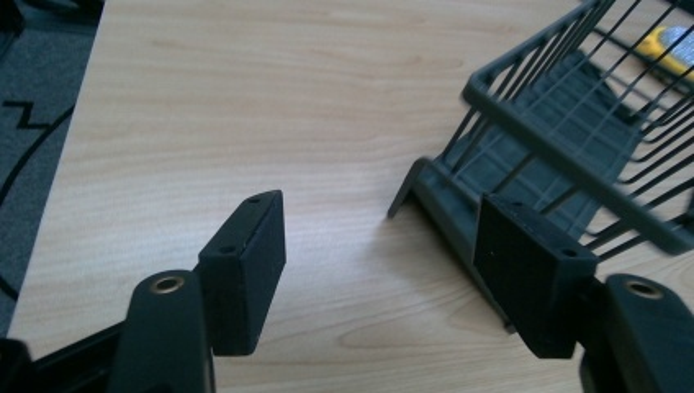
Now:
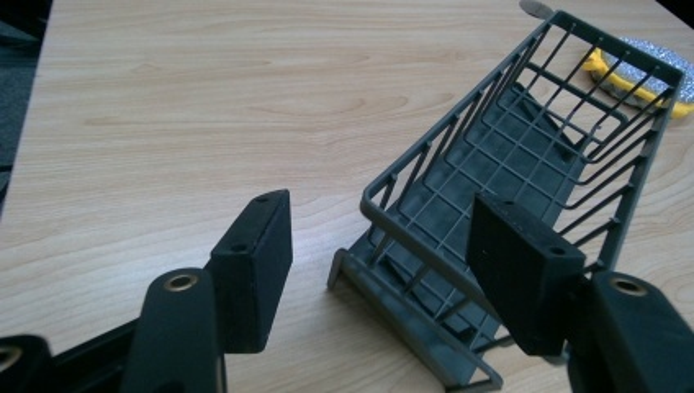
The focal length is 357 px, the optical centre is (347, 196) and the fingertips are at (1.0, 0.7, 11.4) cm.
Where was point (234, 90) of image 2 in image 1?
[295, 33]
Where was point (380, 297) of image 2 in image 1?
[453, 217]
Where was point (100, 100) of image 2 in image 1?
[167, 26]
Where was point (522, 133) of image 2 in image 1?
[586, 92]
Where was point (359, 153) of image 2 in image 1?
[416, 102]
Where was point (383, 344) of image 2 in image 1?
[444, 275]
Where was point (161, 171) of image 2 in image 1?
[225, 94]
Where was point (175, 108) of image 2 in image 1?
[239, 41]
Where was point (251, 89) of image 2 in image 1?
[311, 34]
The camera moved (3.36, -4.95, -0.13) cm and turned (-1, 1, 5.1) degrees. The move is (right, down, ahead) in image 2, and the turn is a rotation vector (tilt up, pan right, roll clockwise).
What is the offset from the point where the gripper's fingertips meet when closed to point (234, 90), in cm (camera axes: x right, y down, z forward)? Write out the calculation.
In image 1: (295, 33)
Lens distortion: small
With the camera's turn undone = (295, 33) rotated by (1, -1, -5.1) degrees = (273, 31)
Disparity in y = 31 - 90 = -59 px
Pixels from centre = 31 - 196 = -165 px
Depth = (focal length * move down - pixels from centre * move ahead) / disparity = (357 * (-4.95) - (-165) * (-0.13)) / (-59) = (-1767.15 - 21.45) / (-59) = -1788.6 / (-59) = 30.3 cm
Right of the camera = (x - centre x) * depth / focal length = (234 - 347) * 30.3 / 357 = -9.6 cm
Down from the camera = (y - centre y) * depth / focal length = (90 - 196) * 30.3 / 357 = -9.0 cm
Offset = (right, down, depth) - fingertips = (-9.6, -9.0, 30.3) - (1.0, 0.7, 11.4) = (-10.6, -9.7, 18.9) cm
If I closed now, would that point be between the fingertips? no
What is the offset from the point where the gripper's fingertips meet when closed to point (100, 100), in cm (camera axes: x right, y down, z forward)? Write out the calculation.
In image 1: (167, 26)
Lens distortion: small
With the camera's turn undone = (167, 26) rotated by (1, -1, -5.1) degrees = (143, 34)
Disparity in y = 34 - 100 = -66 px
Pixels from centre = 34 - 196 = -162 px
Depth = (focal length * move down - pixels from centre * move ahead) / disparity = (357 * (-4.95) - (-162) * (-0.13)) / (-66) = (-1767.15 - 21.06) / (-66) = -1788.21 / (-66) = 27.1 cm
Right of the camera ≈ -19.0 cm
Down from the camera ≈ -7.4 cm
Offset = (right, down, depth) - fingertips = (-19.0, -7.4, 27.1) - (1.0, 0.7, 11.4) = (-20.0, -8.1, 15.7) cm
If I closed now, would that point be between the fingertips? no
